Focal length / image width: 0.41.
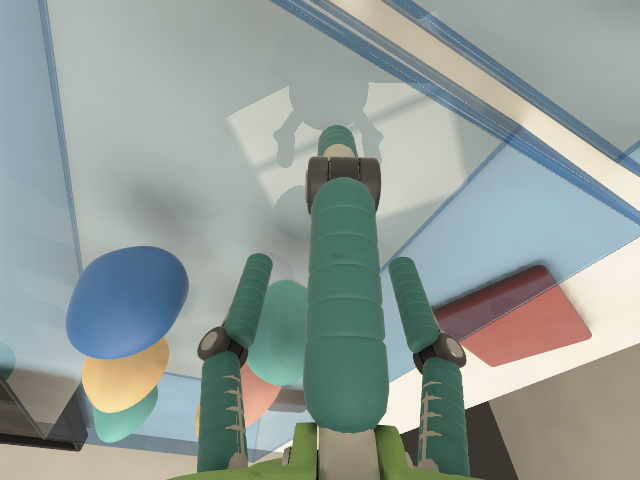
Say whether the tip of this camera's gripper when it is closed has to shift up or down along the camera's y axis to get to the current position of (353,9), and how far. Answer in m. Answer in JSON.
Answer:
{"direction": "up", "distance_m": 0.105}

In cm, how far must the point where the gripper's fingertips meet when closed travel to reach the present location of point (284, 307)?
6.3

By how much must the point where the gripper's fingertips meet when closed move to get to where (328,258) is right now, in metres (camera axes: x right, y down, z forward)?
(-0.004, 0.003, -0.082)

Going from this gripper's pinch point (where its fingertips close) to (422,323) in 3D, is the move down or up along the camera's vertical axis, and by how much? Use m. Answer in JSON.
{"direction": "down", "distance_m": 0.034}

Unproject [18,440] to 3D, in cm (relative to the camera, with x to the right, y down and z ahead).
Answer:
(-58.6, 38.9, 54.4)

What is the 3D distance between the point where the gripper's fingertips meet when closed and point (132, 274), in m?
0.111

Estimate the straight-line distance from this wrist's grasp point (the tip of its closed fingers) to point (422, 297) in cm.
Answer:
4.8

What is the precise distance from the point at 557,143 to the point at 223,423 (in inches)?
8.65

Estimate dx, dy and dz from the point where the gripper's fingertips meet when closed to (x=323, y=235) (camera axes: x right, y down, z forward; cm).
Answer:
(-0.5, -0.1, -7.8)

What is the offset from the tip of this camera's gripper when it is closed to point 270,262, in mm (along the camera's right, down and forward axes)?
(-32, 11, 16)

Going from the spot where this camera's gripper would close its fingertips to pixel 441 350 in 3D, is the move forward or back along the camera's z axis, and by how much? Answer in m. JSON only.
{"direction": "back", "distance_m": 0.024}

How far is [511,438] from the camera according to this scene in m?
1.926

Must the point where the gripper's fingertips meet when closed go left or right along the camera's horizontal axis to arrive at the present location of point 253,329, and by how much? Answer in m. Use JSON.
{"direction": "left", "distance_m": 0.033}

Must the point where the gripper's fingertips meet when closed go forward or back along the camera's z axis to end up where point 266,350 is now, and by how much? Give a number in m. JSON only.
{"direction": "forward", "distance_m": 0.028}

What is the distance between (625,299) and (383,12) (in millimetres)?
338

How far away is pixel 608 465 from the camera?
4.853 feet

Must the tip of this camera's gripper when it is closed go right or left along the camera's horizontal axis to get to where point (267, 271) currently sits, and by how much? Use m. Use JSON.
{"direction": "left", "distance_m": 0.032}

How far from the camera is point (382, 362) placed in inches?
1.69

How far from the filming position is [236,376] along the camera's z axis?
101mm

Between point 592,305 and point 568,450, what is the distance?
2.156 meters
